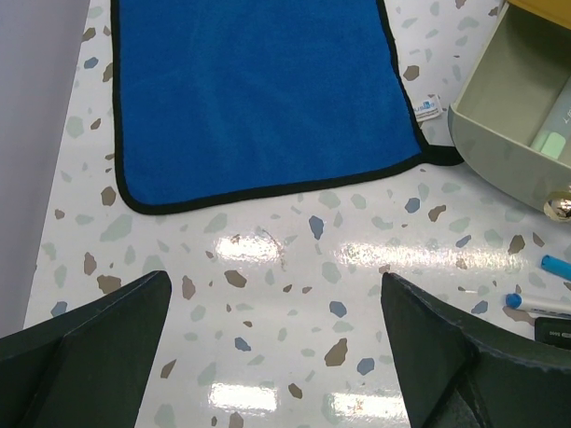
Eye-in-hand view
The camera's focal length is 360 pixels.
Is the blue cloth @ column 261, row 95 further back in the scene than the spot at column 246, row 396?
Yes.

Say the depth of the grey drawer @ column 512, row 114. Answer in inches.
12.2

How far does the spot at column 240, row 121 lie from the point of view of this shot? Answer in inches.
13.7

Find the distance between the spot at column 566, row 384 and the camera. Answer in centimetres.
4.8

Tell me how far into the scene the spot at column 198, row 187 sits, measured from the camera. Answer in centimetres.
33.9

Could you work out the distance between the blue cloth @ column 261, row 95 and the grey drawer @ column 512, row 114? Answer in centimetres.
22.7

